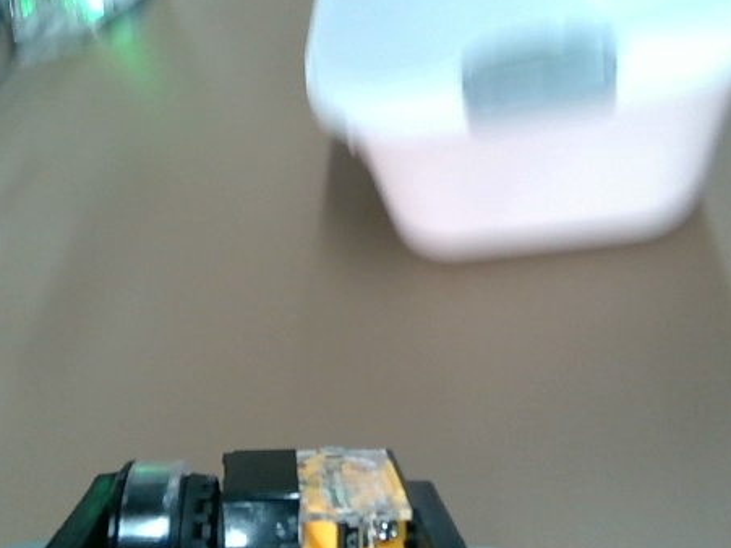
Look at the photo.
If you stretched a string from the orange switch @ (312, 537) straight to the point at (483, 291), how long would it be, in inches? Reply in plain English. The point at (483, 291) lies at a distance from the orange switch @ (312, 537) of about 12.1 inches.
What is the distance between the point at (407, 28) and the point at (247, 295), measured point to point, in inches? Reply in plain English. The point at (407, 28) and the point at (247, 295) are 8.8 inches apart.
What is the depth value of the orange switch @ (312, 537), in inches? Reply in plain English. The estimated depth of the orange switch @ (312, 537) from the camera is 4.9 inches.
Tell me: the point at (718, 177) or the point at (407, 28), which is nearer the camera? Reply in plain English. Looking at the point at (718, 177) and the point at (407, 28), the camera sits closer to the point at (407, 28).
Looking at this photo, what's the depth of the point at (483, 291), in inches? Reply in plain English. In this image, the depth of the point at (483, 291) is roughly 16.4 inches.
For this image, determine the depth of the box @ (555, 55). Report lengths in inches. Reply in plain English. The distance from the camera to the box @ (555, 55) is 11.5 inches.
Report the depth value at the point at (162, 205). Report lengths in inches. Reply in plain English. The point at (162, 205) lies at roughly 21.7 inches from the camera.
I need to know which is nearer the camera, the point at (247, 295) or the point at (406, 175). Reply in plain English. Comparing the point at (247, 295) with the point at (406, 175), the nearer to the camera is the point at (406, 175).
